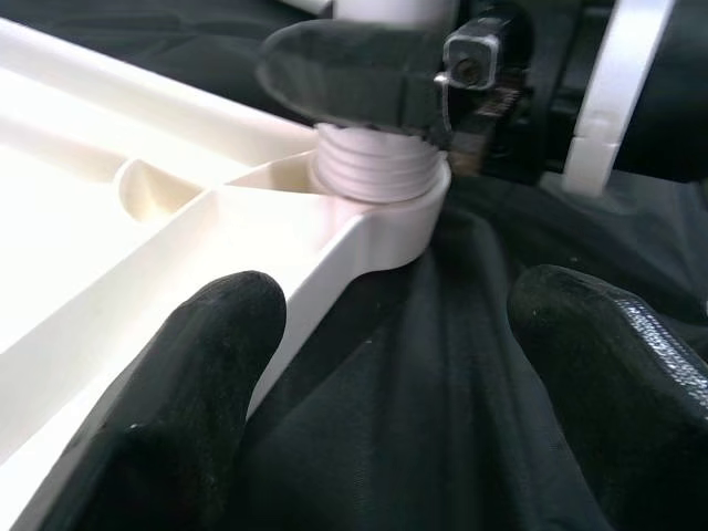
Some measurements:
For this image, is the camera closer to point (465, 366) or not, when compared with point (305, 287)? (Y/N) N
What's the camera depth reading for point (124, 401), in centimeters? 5.6 centimeters
I need to know: is point (415, 183) nearer the camera than point (416, 461) is? (Y/N) N
What's the depth of point (635, 50) in this frame, in centimeters? 8.8 centimeters
does point (539, 139) exceed 4.9 centimeters in distance from the camera
(Y/N) Y
